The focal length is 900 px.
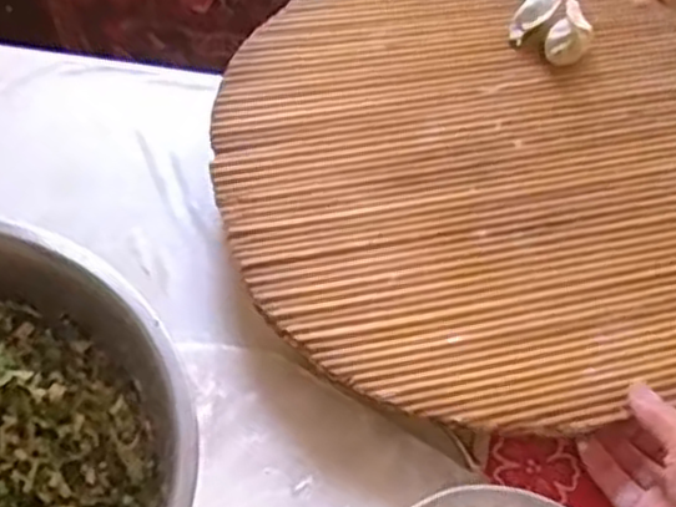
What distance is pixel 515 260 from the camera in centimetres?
58.2

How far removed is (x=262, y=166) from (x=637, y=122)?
0.27 m

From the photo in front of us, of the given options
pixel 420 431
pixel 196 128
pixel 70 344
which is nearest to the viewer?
pixel 70 344

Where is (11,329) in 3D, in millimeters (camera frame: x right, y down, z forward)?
(-174, 41, 479)

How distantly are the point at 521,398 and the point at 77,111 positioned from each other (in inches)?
15.47

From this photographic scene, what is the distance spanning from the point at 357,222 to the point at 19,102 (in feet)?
0.93

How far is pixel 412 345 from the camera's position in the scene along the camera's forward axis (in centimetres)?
53.2

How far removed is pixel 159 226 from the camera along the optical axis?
2.095 feet

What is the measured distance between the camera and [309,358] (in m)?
0.52

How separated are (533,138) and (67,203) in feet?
1.09

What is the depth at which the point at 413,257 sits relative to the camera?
1.885 feet

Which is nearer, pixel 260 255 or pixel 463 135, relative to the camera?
pixel 260 255

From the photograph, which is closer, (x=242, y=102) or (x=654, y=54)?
(x=242, y=102)

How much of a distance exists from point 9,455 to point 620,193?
425 mm

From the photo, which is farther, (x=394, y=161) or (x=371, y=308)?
(x=394, y=161)

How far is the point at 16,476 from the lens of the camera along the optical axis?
1.537ft

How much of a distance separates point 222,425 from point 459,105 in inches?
11.39

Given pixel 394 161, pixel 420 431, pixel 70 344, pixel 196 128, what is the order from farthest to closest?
pixel 196 128, pixel 394 161, pixel 420 431, pixel 70 344

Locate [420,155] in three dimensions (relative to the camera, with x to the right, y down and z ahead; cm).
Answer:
(5.7, -6.7, 62.7)

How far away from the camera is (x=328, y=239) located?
57.7 centimetres

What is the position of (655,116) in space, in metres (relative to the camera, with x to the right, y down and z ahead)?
(0.230, -0.098, 0.662)

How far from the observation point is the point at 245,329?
582 mm

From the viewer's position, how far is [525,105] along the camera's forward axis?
26.02 inches
